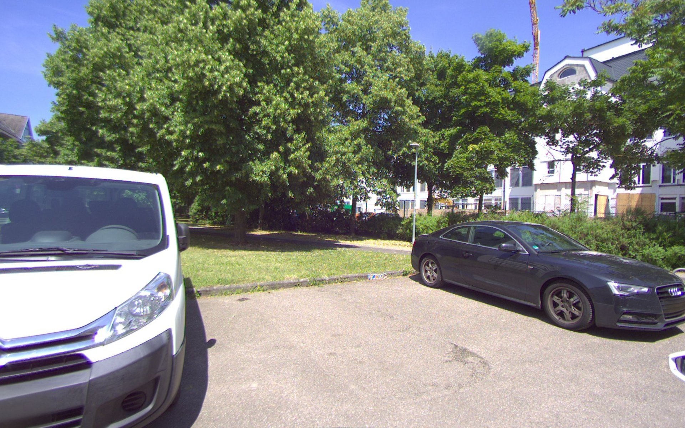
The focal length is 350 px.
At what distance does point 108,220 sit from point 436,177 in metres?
19.2

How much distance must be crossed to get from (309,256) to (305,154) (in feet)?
10.1

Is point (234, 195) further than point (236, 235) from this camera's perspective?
No

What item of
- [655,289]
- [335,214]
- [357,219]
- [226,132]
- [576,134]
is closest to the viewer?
[655,289]

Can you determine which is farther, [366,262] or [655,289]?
[366,262]

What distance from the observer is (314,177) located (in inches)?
489

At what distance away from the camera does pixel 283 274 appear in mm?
7324

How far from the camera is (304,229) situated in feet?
77.3

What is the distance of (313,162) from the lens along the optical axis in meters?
12.4

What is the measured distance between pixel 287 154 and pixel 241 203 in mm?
2353

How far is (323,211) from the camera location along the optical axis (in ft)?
76.3

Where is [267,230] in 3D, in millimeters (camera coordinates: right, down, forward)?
(-4808, 834, 21682)

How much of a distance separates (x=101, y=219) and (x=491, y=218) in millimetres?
14973

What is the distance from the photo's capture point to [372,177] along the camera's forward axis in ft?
59.6

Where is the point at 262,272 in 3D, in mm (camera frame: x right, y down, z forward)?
(-1752, 1133, 7448)

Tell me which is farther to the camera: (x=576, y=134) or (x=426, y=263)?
(x=576, y=134)

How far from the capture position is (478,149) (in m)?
16.0

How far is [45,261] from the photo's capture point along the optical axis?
2.22 meters

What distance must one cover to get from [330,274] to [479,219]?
10170mm

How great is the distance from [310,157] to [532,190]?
1654 inches

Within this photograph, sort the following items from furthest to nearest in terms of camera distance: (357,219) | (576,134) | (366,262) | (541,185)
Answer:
(541,185), (357,219), (576,134), (366,262)

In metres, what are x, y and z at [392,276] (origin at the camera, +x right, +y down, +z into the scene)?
(1.07, 1.30, 7.93)

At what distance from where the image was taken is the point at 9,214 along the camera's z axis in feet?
11.4
